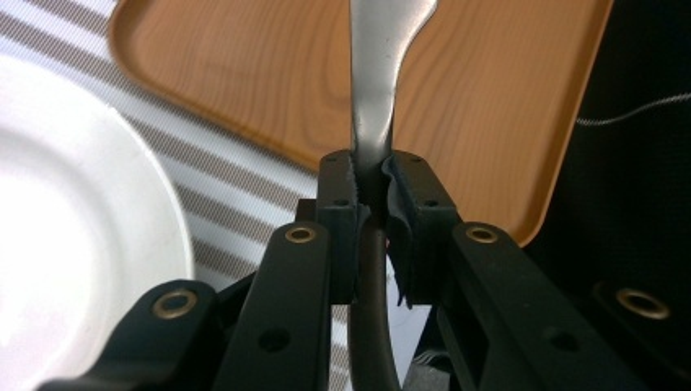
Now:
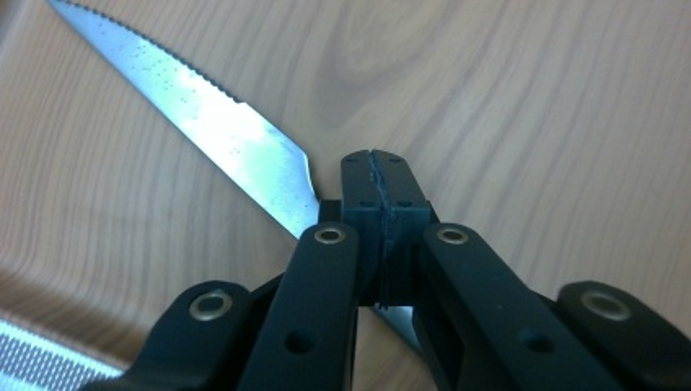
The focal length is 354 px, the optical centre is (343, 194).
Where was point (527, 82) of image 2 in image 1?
[450, 41]
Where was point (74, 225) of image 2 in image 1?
[212, 75]
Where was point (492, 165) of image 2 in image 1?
[433, 76]
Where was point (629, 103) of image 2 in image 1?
[494, 58]
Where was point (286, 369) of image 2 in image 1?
on the gripper
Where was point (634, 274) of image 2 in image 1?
[495, 135]
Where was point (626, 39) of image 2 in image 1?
[493, 30]
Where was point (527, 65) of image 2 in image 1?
[450, 34]
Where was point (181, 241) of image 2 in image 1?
[274, 91]
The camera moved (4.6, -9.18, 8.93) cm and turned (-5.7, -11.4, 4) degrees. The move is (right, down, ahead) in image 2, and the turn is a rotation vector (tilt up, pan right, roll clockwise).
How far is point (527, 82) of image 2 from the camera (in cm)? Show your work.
Same point in image 1: (450, 41)
Lens distortion: small
Corrected for the turn = (450, 41) rotated by (5.7, 11.4, -4) degrees = (527, -29)
Disparity in y = -29 - 82 = -111 px
Pixels from centre = -29 - 194 = -223 px
Depth = (focal length · move down - pixels from centre · move ahead) / disparity = (354 · (-9.18) - (-223) · 8.93) / (-111) = (-3249.72 - (-1991.39)) / (-111) = -1258.33 / (-111) = 11.3 cm
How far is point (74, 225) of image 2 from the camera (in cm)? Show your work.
Same point in image 1: (212, 75)
Lens distortion: small
Corrected for the turn = (212, 75) rotated by (5.7, 11.4, -4) degrees = (275, 49)
Disparity in x = 275 - 74 = 201 px
Pixels from centre = 275 - 343 = -68 px
Depth = (focal length · move right - pixels from centre · move ahead) / disparity = (354 · 4.6 - (-68) · 8.93) / 201 = (1628.4 - (-607.24)) / 201 = 2235.64 / 201 = 11.1 cm
